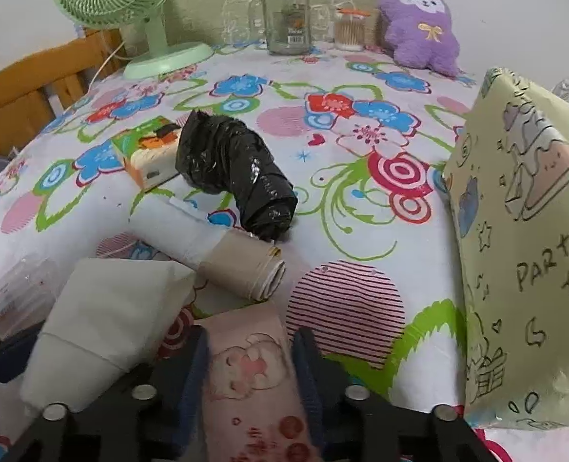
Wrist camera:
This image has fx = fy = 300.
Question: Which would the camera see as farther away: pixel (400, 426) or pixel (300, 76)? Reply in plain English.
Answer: Pixel (300, 76) is further away.

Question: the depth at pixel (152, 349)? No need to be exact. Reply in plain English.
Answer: I'd estimate 10 centimeters.

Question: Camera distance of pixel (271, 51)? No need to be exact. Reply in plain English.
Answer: 44 centimeters from the camera.

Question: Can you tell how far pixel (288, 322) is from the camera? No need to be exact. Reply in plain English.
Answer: Pixel (288, 322) sits about 14 centimeters away.

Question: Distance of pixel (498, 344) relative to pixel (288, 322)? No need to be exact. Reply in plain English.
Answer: Approximately 10 centimeters.

